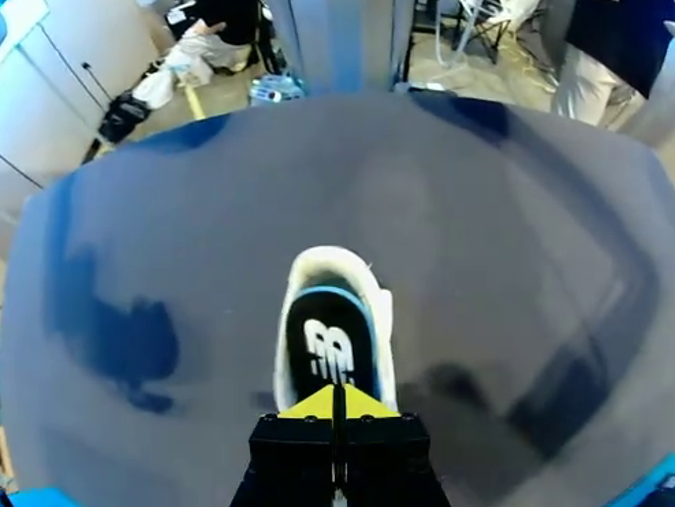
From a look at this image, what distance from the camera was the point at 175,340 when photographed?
0.891 ft

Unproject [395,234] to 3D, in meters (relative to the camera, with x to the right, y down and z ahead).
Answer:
(0.060, -0.020, 0.297)

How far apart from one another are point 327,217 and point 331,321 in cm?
15.7

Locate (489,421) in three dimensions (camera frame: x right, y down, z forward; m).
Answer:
(0.151, 0.162, 0.220)

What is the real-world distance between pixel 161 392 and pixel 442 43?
2.486 m

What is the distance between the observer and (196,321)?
27.8cm

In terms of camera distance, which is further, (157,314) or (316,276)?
(157,314)

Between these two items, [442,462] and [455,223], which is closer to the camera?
[442,462]

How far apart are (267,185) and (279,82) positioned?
2.888ft

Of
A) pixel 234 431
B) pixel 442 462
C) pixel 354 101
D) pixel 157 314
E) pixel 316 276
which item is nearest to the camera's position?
pixel 316 276

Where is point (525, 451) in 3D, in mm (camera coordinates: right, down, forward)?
(199, 203, 201)

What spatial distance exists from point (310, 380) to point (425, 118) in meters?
0.354

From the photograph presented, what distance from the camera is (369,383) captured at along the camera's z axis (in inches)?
6.83

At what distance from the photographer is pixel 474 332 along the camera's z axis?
254 millimetres

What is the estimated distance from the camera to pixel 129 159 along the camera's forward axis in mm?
388

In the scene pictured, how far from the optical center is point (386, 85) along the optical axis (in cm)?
70.2

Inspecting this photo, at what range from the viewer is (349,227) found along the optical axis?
30.3 centimetres

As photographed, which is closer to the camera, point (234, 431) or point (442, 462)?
point (442, 462)

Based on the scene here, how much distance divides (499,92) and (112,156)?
1995mm

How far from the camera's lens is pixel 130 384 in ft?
0.836

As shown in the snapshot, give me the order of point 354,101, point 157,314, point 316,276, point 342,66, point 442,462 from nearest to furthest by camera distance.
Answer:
point 316,276 < point 442,462 < point 157,314 < point 354,101 < point 342,66

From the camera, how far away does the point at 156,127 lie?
1.566 metres

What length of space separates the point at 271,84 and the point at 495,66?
1.692 meters
